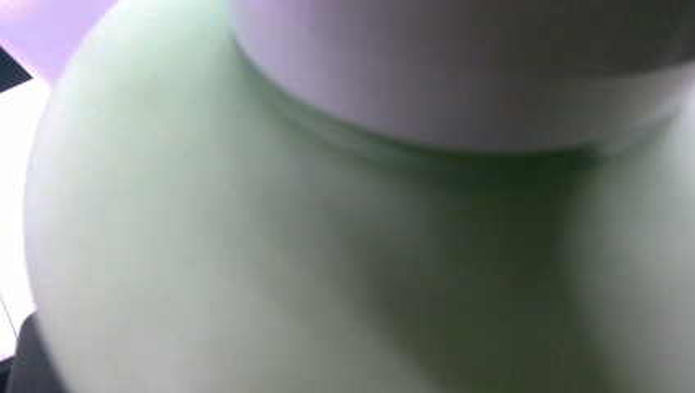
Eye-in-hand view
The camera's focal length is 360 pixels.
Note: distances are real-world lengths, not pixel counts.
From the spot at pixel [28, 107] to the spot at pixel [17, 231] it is 130 mm.
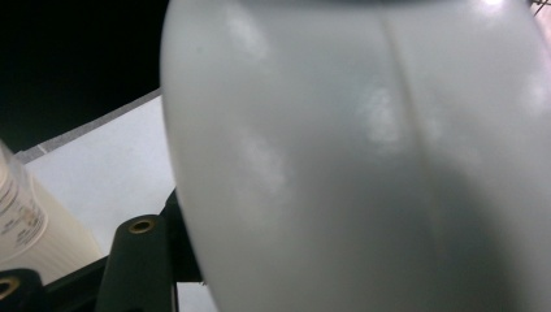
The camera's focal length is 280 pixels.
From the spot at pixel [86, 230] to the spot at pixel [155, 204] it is 80 mm.
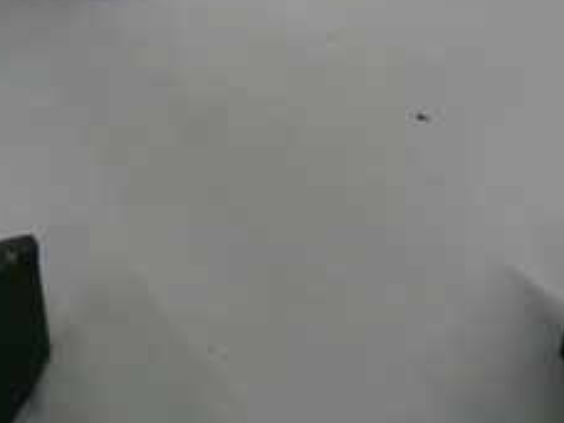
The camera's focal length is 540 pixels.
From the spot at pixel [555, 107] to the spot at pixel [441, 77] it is 26 mm.
